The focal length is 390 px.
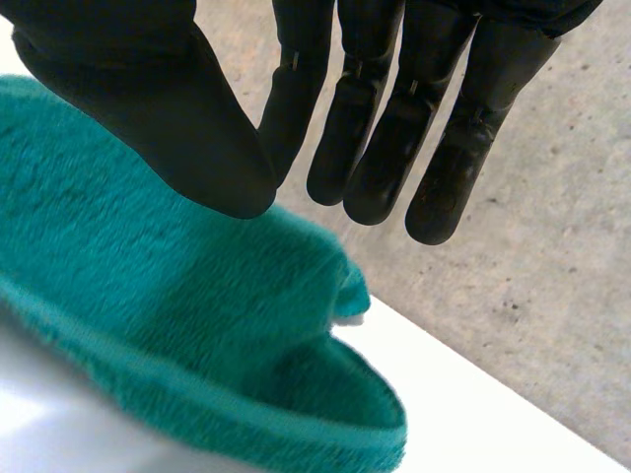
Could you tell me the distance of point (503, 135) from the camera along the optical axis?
0.432 meters

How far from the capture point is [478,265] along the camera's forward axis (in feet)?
1.426

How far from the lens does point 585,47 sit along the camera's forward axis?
403 millimetres

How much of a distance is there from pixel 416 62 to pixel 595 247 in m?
0.373

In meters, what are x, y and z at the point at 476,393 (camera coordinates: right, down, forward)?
(0.153, 0.150, 0.360)

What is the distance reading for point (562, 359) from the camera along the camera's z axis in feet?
1.290

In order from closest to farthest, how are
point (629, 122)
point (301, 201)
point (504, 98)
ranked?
point (504, 98) → point (629, 122) → point (301, 201)

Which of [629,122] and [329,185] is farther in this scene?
[629,122]

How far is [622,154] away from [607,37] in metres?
0.123

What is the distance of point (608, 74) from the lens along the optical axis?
39.3cm

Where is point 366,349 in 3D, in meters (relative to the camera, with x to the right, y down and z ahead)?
(0.046, 0.099, 0.330)

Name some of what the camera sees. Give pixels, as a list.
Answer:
- towel (148, 324)

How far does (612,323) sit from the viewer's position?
14.86 inches

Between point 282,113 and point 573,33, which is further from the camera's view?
point 573,33

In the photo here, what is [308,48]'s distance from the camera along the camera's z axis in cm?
13.5

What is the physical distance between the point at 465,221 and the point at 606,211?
5.25 inches

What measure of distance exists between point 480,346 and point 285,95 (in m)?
0.390

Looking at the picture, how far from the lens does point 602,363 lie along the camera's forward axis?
0.379 m
